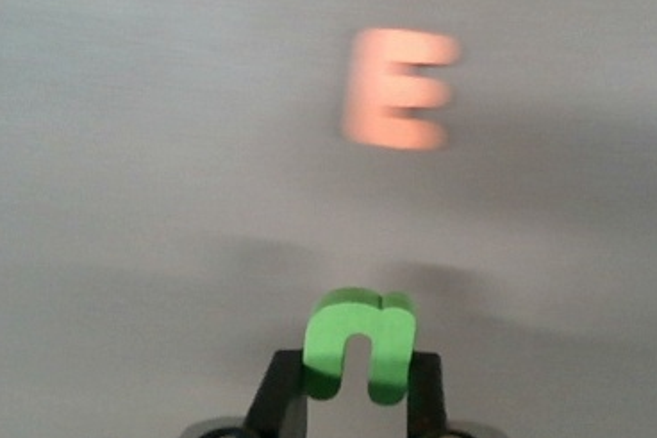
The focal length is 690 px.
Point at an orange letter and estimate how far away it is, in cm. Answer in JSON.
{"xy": [386, 90], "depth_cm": 19.5}
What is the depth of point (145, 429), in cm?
20.8
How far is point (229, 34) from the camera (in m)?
0.20
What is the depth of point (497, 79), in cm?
19.7
